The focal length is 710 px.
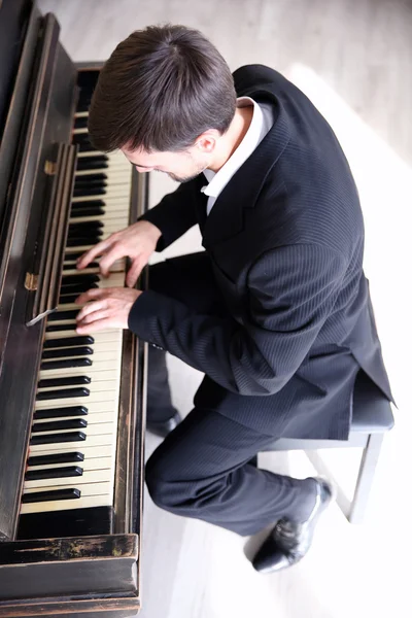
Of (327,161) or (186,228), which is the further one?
(186,228)

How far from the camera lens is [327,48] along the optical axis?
3.38 m

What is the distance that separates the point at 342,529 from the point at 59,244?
1.12 meters

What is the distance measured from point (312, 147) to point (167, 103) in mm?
306

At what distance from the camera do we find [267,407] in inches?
60.2

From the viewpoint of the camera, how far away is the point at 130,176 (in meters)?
1.86

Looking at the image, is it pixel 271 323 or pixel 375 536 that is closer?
pixel 271 323

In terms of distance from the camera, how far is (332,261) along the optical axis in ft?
4.01

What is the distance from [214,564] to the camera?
1.94 m

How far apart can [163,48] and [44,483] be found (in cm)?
79

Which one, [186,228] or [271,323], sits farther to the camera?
[186,228]

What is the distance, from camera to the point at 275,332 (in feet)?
4.30

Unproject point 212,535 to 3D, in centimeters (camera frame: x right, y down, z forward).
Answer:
(2, 64, 200)

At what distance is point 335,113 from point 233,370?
1973 millimetres

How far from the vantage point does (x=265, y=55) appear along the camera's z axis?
334 cm

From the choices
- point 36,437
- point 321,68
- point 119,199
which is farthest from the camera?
point 321,68

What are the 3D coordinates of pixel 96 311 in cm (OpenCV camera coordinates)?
(-23, 1, 150)

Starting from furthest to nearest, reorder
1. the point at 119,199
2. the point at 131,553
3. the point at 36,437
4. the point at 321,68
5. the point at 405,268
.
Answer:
the point at 321,68
the point at 405,268
the point at 119,199
the point at 36,437
the point at 131,553

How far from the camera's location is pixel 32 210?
5.09 feet

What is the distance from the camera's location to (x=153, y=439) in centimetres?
220

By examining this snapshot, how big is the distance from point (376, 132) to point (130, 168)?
4.93ft

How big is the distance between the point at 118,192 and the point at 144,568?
1.03 m

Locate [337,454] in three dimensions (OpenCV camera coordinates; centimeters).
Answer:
(40, 44, 213)
